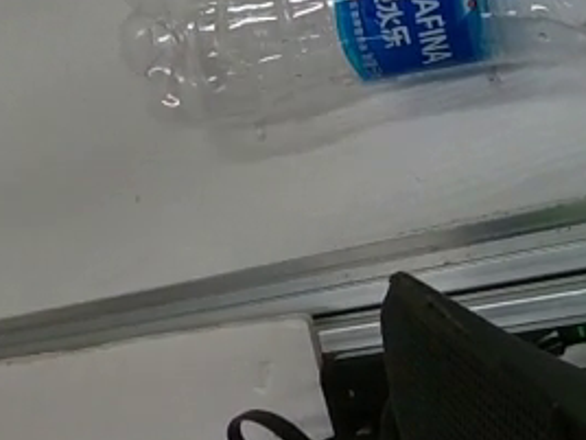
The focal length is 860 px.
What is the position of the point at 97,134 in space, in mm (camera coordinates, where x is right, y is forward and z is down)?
(-89, 380, -39)

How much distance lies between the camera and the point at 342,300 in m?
0.357

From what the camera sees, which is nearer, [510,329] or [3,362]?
[510,329]

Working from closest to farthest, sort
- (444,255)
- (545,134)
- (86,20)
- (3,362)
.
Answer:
(545,134) < (444,255) < (86,20) < (3,362)

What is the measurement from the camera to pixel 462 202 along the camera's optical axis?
33.3 centimetres

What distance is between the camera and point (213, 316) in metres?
0.377

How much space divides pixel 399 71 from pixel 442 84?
0.143 feet

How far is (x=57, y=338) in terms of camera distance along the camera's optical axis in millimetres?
406

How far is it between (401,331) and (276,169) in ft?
0.720

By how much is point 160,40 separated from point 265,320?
0.424ft

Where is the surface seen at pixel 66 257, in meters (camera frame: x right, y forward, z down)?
(-0.107, 0.397, 0.018)

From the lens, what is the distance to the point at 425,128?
33.3 centimetres

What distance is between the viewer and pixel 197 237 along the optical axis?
37.2 cm

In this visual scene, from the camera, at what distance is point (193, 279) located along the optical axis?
37.6 centimetres

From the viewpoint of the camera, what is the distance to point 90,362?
399 millimetres

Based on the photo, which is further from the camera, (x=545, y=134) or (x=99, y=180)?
(x=99, y=180)

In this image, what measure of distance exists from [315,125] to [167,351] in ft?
0.401

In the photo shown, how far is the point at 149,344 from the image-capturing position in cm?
38.6

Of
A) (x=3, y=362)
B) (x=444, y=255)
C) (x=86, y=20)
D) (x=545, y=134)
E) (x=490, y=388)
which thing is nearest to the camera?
(x=490, y=388)

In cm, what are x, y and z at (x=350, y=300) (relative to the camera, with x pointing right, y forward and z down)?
(2.2, 35.6, 3.3)

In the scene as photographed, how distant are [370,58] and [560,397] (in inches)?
7.94

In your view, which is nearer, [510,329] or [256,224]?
[510,329]

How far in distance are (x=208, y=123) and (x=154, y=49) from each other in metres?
0.064
